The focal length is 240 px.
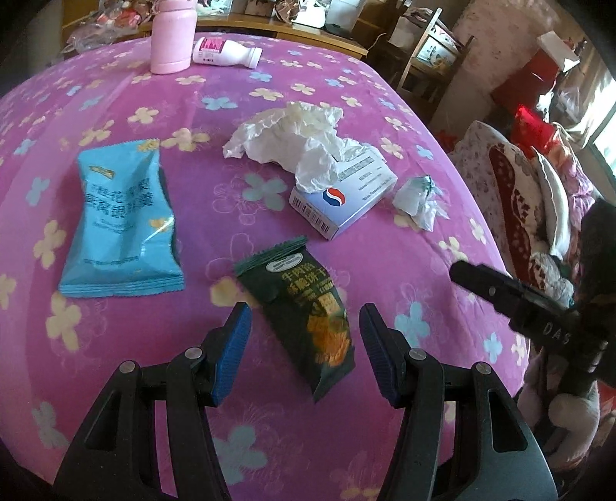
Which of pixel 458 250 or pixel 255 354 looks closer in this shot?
pixel 255 354

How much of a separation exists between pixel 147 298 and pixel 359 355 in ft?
0.448

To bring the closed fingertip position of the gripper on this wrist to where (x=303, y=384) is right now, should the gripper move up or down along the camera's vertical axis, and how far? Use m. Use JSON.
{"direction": "down", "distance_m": 0.042}

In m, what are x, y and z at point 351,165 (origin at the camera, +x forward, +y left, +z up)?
(0.196, -0.041, 0.076)

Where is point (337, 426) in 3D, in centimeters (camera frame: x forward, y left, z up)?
(11.5, -2.0, -10.6)

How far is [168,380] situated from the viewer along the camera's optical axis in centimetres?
5.9

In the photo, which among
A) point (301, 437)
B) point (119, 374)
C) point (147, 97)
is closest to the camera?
point (119, 374)

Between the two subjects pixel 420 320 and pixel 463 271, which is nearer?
pixel 463 271

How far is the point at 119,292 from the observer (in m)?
0.107

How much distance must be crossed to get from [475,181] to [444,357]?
890 millimetres

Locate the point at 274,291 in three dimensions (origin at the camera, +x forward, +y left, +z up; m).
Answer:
(0.130, 0.017, -0.022)

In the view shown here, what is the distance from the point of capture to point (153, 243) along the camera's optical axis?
115 mm

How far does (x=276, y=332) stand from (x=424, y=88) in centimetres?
168.0

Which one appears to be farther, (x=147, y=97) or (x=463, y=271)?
(x=147, y=97)

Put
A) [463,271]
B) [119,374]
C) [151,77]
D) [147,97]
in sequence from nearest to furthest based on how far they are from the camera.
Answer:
1. [119,374]
2. [463,271]
3. [147,97]
4. [151,77]

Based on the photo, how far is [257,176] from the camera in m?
0.185

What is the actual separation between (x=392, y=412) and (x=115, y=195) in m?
0.241

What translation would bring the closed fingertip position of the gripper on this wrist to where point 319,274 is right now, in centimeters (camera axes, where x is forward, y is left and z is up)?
(0.3, -0.8, 2.2)

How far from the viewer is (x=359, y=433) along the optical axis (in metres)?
0.115

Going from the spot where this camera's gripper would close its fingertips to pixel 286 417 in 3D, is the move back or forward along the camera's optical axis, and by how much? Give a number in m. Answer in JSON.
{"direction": "back", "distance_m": 0.020}

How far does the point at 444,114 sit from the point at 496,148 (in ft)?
2.727

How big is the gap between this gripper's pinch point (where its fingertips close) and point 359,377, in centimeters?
5.7

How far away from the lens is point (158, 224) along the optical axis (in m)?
0.119

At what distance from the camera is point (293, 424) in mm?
110

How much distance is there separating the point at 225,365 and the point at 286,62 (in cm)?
49.4

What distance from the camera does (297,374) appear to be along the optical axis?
12.5 cm

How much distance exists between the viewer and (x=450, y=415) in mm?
134
